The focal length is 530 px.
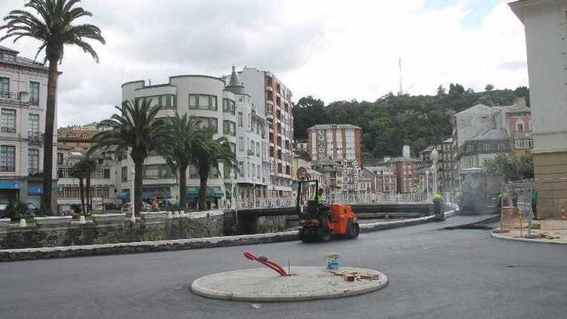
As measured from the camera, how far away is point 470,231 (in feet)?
74.8

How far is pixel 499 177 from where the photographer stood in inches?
1476

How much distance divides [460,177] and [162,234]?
77.4ft

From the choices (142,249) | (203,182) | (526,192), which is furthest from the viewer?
(203,182)

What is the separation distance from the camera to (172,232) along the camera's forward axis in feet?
120

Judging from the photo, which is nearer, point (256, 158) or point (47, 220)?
point (47, 220)

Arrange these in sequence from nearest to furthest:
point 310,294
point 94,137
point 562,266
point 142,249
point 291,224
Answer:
1. point 310,294
2. point 562,266
3. point 142,249
4. point 94,137
5. point 291,224

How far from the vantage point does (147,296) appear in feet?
30.2

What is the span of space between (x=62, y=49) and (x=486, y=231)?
2799 cm

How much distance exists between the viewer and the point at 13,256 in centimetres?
1725

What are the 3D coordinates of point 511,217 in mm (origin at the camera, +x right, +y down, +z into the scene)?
(9288, 2358, 21484)

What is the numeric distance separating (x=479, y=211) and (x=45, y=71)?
4071 cm

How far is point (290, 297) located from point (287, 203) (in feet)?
186

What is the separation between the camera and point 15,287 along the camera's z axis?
35.4 ft

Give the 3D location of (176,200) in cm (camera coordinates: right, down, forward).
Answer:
(-1219, 464, 6038)

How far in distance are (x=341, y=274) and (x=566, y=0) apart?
74.1 feet

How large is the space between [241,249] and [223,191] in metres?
50.7

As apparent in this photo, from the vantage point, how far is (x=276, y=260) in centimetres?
1420

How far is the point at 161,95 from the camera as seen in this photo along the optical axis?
223 feet

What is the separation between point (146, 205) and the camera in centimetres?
5650

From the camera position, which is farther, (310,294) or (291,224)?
(291,224)

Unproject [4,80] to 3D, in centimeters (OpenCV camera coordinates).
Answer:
(-2540, -722, 4816)
